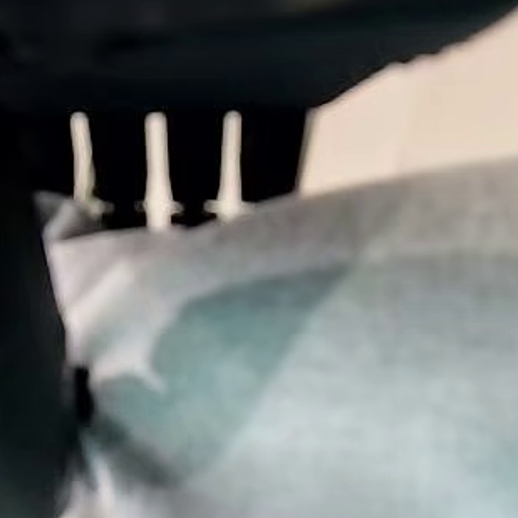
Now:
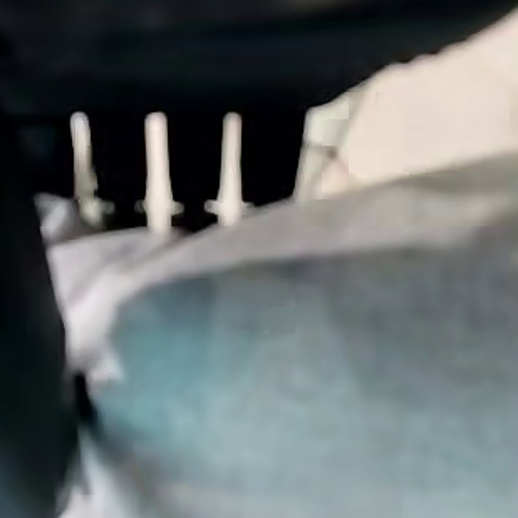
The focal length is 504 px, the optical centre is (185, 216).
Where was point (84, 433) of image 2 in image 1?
moved
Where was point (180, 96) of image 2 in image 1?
on the gripper
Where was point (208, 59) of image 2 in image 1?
on the gripper
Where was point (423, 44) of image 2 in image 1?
on the gripper
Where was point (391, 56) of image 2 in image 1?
on the gripper
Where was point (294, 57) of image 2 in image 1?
on the gripper
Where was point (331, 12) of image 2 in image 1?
on the gripper
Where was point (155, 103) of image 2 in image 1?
on the gripper
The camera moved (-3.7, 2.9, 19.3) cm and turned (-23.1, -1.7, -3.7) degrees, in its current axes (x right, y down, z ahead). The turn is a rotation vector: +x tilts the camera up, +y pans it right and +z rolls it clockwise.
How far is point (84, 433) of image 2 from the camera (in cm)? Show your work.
Same point in image 1: it moved, so can't triangulate
Estimated depth ≈ 10.4 cm
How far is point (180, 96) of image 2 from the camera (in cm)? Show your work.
Same point in image 1: it moves with the camera, so can't triangulate
Estimated depth ≈ 7.6 cm
